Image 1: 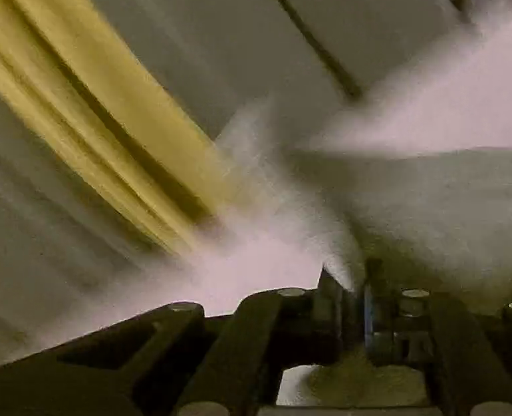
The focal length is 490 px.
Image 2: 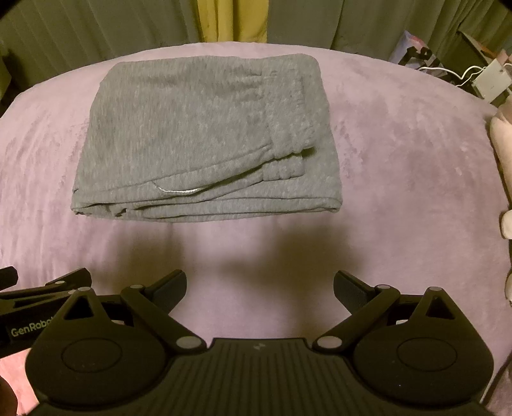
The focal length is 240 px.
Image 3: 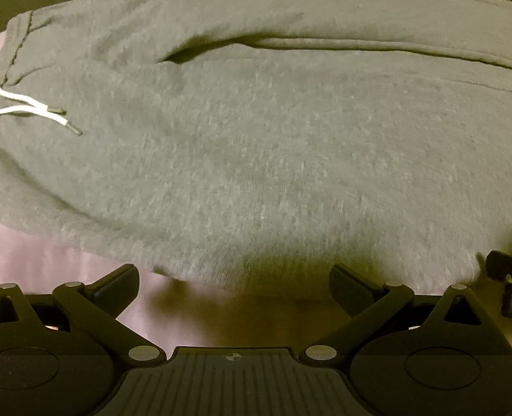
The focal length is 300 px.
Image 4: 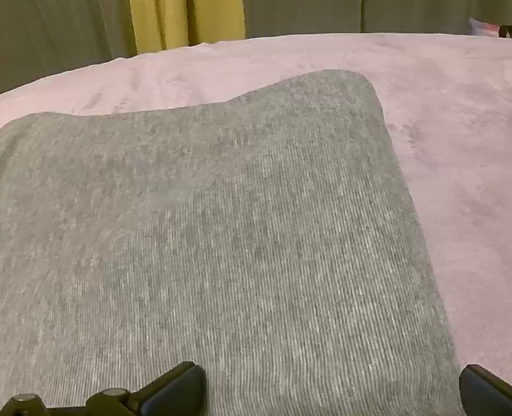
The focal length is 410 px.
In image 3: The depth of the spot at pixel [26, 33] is 30.6 cm.
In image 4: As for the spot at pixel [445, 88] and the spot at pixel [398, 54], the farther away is the spot at pixel [398, 54].
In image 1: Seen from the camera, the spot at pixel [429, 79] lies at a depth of 42.0 cm.
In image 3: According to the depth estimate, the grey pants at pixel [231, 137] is 22.5 cm from the camera.
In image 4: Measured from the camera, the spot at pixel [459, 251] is 17.7 cm away.
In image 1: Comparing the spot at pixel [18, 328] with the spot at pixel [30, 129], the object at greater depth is the spot at pixel [18, 328].
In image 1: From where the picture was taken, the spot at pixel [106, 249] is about 125.6 cm away.
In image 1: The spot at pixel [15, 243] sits 118.7 cm from the camera.
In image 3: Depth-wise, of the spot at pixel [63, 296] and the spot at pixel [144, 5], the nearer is the spot at pixel [63, 296].
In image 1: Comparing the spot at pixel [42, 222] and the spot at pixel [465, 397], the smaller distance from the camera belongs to the spot at pixel [465, 397].
